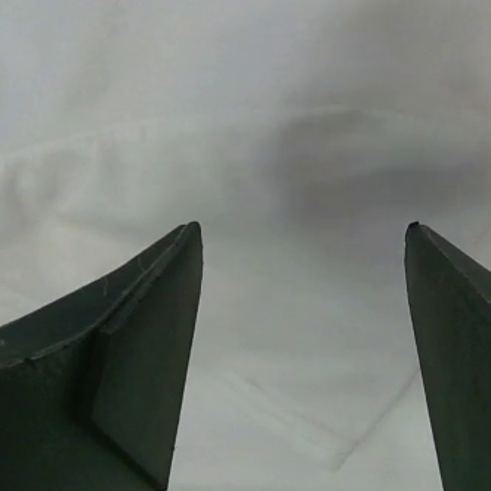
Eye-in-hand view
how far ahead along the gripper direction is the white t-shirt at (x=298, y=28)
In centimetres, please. 6.8
